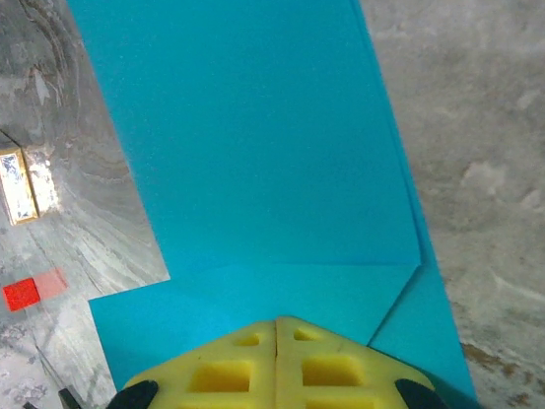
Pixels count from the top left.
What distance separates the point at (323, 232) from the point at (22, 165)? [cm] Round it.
28
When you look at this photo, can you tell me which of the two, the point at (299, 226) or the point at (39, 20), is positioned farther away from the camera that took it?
point at (39, 20)
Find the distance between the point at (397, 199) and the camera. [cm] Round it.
6
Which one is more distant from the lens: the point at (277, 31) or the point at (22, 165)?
point at (22, 165)
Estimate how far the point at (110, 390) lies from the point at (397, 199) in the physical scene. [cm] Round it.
30
